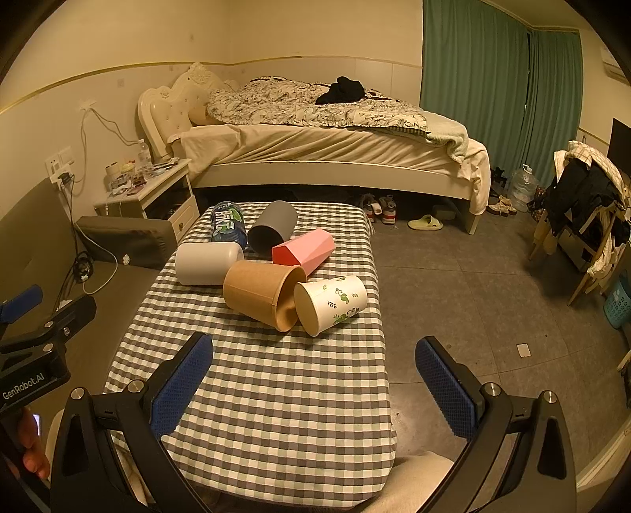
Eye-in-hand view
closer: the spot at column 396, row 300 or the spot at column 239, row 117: The spot at column 396, row 300
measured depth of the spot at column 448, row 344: 83 cm
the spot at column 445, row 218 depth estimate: 150 cm
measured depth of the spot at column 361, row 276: 40 cm
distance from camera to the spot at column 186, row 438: 20 cm
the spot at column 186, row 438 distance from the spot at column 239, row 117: 156 cm
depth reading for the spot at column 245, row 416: 23 cm
